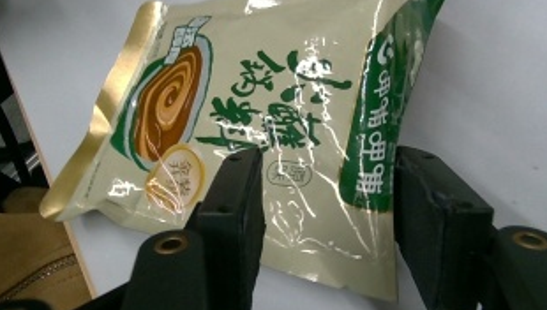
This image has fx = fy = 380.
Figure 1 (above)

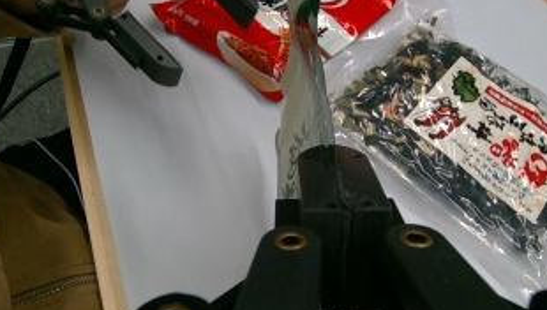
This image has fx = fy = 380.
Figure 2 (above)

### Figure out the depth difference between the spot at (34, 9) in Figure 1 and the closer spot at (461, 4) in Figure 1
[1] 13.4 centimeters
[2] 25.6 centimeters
1

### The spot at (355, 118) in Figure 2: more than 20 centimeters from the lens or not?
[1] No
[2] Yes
2

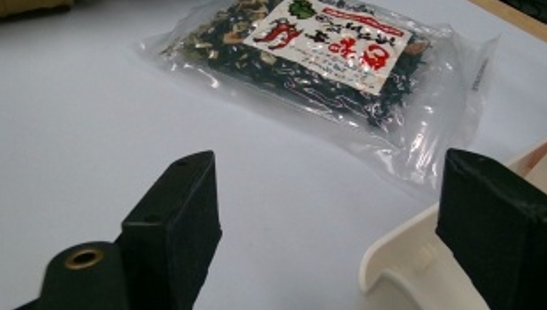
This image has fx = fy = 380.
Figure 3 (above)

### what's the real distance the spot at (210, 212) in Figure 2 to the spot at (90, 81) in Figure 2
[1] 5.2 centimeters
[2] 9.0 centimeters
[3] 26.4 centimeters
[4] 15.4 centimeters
4

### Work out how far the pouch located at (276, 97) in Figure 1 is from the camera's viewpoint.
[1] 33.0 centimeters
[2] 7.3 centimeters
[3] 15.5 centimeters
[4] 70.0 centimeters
3

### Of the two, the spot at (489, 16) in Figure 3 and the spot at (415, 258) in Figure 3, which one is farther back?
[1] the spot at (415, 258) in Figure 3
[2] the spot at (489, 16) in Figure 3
2

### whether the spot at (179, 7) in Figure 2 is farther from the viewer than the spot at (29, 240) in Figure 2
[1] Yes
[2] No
1

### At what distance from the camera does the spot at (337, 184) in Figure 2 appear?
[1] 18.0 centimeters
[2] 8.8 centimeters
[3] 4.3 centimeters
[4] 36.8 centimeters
2

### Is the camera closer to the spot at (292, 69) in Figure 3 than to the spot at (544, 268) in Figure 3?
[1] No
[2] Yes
1

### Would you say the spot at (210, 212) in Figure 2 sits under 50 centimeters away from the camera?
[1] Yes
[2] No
1

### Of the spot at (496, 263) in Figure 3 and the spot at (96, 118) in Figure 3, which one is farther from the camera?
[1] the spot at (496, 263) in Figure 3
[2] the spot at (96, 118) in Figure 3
2

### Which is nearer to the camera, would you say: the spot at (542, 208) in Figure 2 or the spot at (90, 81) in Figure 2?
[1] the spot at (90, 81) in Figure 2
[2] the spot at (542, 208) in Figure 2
2

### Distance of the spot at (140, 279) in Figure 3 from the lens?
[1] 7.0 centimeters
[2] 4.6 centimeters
1

